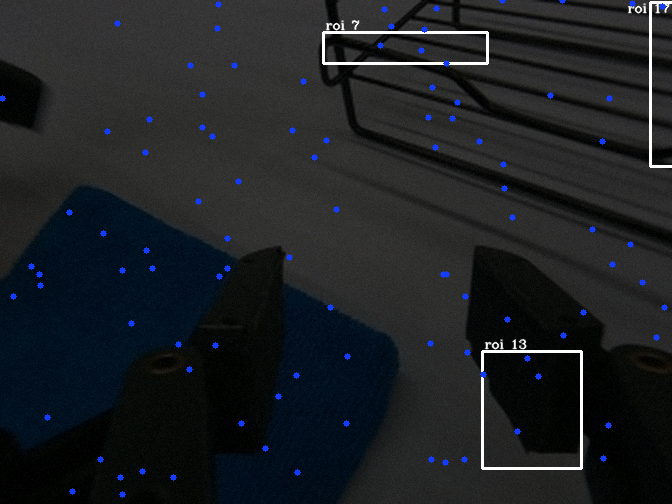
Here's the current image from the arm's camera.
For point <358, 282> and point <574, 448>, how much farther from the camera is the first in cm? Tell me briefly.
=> 9.7 centimetres.
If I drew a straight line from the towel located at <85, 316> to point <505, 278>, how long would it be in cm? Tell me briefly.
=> That's roughly 15.8 centimetres.
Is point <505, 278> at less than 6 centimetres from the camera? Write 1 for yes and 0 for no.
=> 0
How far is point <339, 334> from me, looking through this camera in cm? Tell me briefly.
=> Close to 14.9 centimetres.
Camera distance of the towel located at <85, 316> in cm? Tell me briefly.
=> Approximately 17.6 centimetres.
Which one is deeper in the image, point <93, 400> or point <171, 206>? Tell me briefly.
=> The more distant is point <171, 206>.
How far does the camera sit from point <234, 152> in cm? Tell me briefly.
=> About 23.1 centimetres.
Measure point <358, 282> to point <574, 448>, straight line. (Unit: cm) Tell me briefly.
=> Roughly 10.4 centimetres in a straight line.
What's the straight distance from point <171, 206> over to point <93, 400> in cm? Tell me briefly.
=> It comes to 9.3 centimetres.
